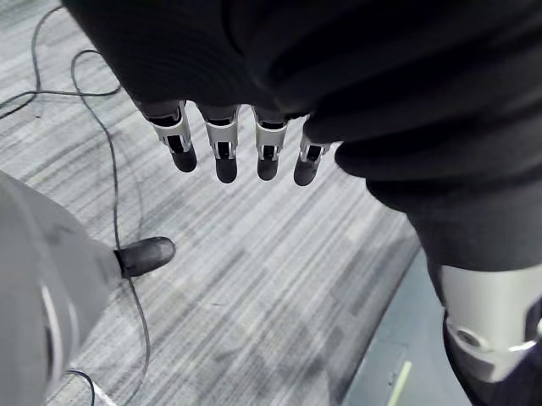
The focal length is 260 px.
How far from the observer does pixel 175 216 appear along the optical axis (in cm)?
59.7

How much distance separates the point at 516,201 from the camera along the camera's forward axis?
0.234 feet

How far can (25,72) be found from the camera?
1.942ft

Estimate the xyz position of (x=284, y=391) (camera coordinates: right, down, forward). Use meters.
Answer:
(0.015, 0.394, 0.555)

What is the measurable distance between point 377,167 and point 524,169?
36 millimetres

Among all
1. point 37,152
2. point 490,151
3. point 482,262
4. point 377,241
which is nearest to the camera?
point 490,151

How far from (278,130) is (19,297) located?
225 millimetres

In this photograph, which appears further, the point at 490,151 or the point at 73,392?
the point at 73,392

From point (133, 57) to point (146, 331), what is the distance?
1.902 feet

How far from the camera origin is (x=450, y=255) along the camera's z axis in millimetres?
98

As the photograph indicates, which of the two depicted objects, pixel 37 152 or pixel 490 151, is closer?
pixel 490 151

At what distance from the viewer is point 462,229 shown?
85 millimetres

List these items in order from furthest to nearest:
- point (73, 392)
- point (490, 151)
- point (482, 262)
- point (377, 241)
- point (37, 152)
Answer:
point (377, 241) → point (37, 152) → point (73, 392) → point (482, 262) → point (490, 151)

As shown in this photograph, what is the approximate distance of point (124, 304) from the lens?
517mm

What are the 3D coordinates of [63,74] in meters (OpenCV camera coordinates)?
(-0.521, -0.330, 0.618)

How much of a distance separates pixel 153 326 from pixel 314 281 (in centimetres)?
37.2

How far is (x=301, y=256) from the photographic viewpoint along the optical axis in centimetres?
65.7

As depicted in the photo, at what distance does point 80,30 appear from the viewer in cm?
66.5

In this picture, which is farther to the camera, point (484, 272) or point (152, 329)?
point (152, 329)

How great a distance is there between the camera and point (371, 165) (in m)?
0.07

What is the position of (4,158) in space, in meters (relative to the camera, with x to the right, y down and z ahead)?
(-0.571, -0.107, 0.526)

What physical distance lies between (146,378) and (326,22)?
0.63m

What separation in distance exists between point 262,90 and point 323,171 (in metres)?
0.71
